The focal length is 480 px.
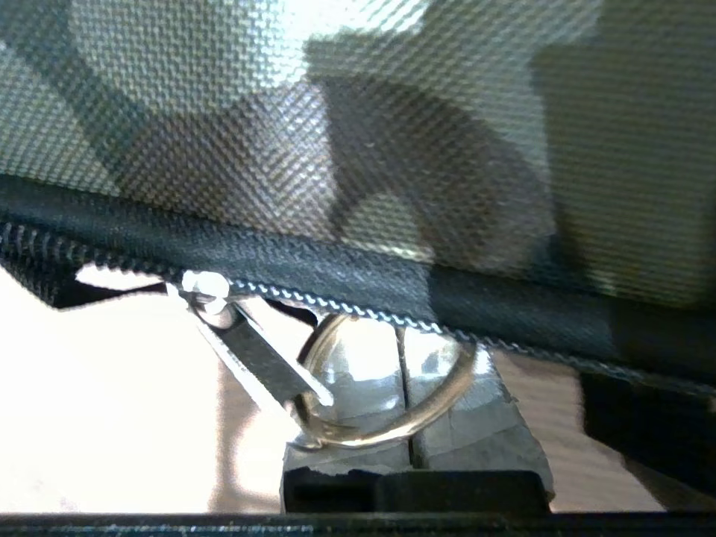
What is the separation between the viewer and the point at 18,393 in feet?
1.087

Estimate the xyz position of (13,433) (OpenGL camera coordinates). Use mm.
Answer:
(-251, -121, -342)

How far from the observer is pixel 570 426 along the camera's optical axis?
0.752 ft

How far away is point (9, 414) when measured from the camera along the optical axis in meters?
0.339

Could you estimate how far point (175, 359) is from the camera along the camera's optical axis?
28.5 cm

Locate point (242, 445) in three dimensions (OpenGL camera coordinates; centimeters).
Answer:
(-7.0, -10.6, -28.7)

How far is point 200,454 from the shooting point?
0.977 ft

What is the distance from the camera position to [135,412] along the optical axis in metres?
0.304

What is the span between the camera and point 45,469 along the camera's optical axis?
0.342 metres

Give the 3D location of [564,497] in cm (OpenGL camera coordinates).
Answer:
(10.3, -11.4, -24.0)

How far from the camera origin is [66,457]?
33.3cm

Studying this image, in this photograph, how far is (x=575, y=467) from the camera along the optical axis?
234 millimetres
